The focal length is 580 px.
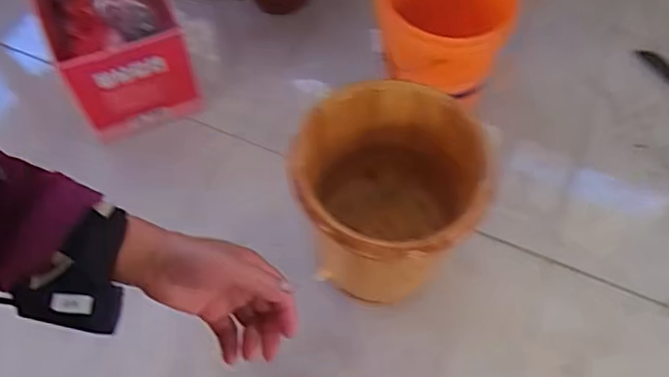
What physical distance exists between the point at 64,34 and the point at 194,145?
373mm

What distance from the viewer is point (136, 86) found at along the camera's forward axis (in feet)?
4.564

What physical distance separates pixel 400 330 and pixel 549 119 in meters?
0.881

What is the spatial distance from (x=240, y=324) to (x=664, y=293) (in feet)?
3.754

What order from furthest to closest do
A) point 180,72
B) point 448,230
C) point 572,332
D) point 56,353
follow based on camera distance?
point 180,72
point 572,332
point 56,353
point 448,230

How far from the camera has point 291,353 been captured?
121.0cm

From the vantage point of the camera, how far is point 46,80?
1.771 meters

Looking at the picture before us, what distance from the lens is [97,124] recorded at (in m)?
1.448

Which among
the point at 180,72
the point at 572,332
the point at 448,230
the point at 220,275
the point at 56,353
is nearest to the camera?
the point at 220,275

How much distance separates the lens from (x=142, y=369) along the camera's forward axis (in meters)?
1.138

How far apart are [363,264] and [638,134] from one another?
2.877 feet

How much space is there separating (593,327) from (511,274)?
21.7 centimetres

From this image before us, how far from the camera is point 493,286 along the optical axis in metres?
1.230

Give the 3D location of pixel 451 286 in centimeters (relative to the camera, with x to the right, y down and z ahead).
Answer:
(25.0, 20.9, 122.7)

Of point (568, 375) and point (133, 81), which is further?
point (133, 81)

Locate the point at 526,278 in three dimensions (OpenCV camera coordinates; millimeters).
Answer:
(428, 201, 1263)

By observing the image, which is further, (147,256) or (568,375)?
(568,375)

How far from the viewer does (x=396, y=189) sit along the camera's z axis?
118.2 cm

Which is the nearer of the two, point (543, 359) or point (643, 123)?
point (543, 359)

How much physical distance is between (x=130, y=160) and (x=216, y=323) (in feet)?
3.706

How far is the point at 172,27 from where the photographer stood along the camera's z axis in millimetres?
1307

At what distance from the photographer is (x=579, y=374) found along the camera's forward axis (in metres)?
1.186

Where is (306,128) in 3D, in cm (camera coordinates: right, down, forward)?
(-5.4, -12.0, 116.3)
